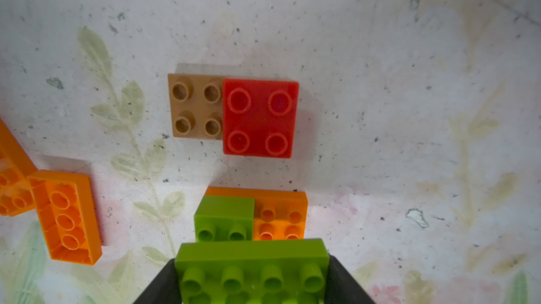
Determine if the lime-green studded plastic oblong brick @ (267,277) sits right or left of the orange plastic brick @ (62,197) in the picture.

right

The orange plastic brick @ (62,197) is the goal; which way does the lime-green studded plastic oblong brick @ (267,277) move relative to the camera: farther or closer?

farther

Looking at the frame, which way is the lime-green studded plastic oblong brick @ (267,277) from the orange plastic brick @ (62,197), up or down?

down

